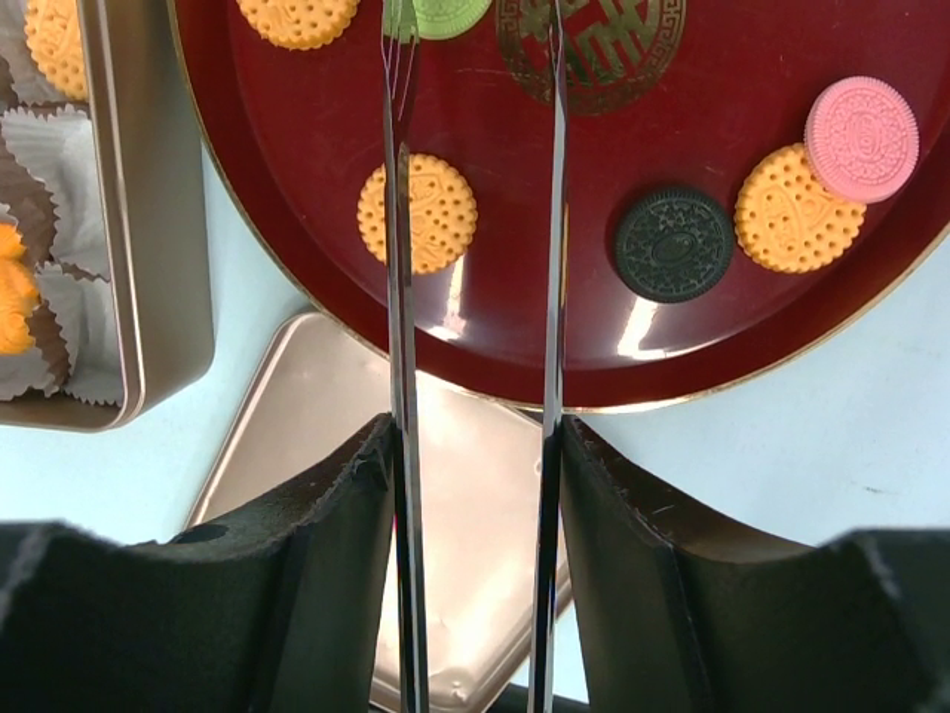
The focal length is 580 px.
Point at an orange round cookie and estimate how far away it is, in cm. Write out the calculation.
Position in the image: (793, 226)
Opposite edges: (750, 176), (834, 258)
Apparent size = √((834 - 750)² + (258 - 176)²) = 117 px
Real size ≈ 4.6 cm
Distance from the camera = focal length × real size / apparent size = 580 × 4.6 / 117 = 22.8 cm
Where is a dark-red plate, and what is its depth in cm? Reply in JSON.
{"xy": [693, 88], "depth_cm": 21.9}
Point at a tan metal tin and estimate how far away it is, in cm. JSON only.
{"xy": [321, 385], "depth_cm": 27.2}
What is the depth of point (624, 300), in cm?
24.4
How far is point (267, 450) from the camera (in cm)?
28.4
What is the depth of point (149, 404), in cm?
23.1
